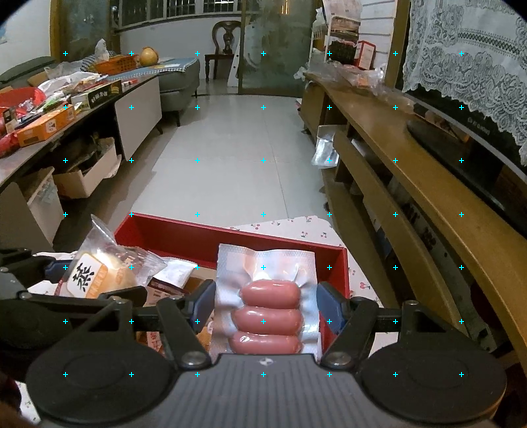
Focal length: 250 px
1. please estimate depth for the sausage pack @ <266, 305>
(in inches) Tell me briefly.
5.2 in or so.
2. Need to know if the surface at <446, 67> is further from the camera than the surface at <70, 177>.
no
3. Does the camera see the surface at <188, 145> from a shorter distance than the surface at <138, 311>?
no
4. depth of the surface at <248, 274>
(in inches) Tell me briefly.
5.6 in, roughly.
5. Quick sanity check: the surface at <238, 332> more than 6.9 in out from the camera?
no
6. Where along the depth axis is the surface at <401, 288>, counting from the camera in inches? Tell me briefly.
I'd say 19.4 in.
